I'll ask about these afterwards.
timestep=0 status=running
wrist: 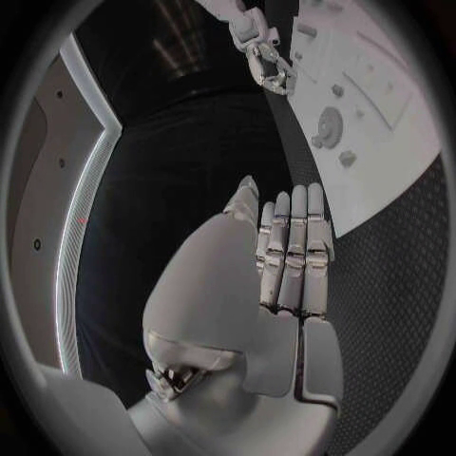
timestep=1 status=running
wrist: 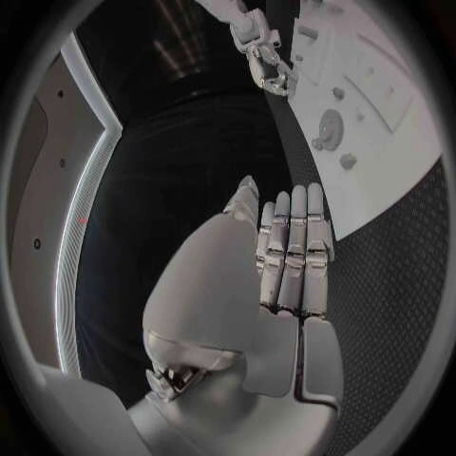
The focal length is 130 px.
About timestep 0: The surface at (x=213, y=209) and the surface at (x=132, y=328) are 78.2 centimetres apart.
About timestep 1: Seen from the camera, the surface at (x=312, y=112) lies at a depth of 21.7 centimetres.
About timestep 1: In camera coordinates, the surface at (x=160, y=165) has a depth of 93.2 centimetres.
